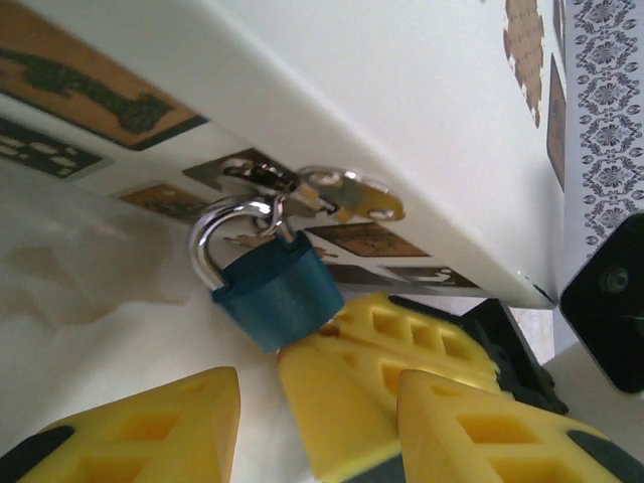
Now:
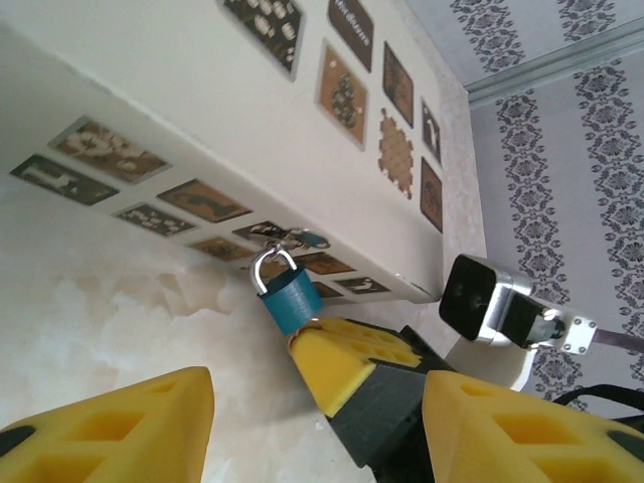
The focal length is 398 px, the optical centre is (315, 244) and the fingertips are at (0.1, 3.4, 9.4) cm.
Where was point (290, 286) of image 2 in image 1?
[283, 278]
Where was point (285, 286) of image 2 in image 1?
[272, 278]
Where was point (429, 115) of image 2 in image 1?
out of view
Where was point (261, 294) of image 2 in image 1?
[213, 291]
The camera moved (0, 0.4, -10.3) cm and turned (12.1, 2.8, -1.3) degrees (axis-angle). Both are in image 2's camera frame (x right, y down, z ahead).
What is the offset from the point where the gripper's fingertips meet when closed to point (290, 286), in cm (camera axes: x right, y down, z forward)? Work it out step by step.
Same point in image 1: (283, 278)
Lens distortion: small
With the camera's turn undone = (283, 278) rotated by (-12.1, -2.8, 1.3) degrees = (260, 365)
Shift in y = 365 - 286 = 79 px
Pixels from centre = 365 - 244 = 121 px
Depth = (focal length * move down - pixels from centre * move ahead) / shift = (398 * 0.4 - 121 * (-10.3)) / 79 = (159.2 - (-1246.3)) / 79 = 1405.5 / 79 = 17.8 cm
Right of the camera = (x - centre x) * depth / focal length = (290 - 315) * 17.8 / 398 = -1.1 cm
Down from the camera = (y - centre y) * depth / focal length = (286 - 244) * 17.8 / 398 = 1.9 cm
Offset = (right, down, depth) - fingertips = (-1.1, 1.9, 17.8) - (0.1, 3.4, 9.4) = (-1.2, -1.5, 8.4) cm
If I closed now, would that point be between the fingertips? no
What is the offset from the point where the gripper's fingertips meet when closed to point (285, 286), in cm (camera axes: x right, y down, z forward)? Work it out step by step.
Same point in image 1: (272, 278)
Lens distortion: small
With the camera's turn undone = (272, 278) rotated by (-12.1, -2.8, 1.3) degrees = (248, 365)
Shift in y = 365 - 286 = 79 px
Pixels from centre = 365 - 244 = 121 px
Depth = (focal length * move down - pixels from centre * move ahead) / shift = (398 * 0.4 - 121 * (-10.3)) / 79 = (159.2 - (-1246.3)) / 79 = 1405.5 / 79 = 17.8 cm
Right of the camera = (x - centre x) * depth / focal length = (285 - 315) * 17.8 / 398 = -1.3 cm
Down from the camera = (y - centre y) * depth / focal length = (286 - 244) * 17.8 / 398 = 1.9 cm
Offset = (right, down, depth) - fingertips = (-1.3, 1.9, 17.8) - (0.1, 3.4, 9.4) = (-1.4, -1.5, 8.4) cm
If I closed now, would that point be between the fingertips? no
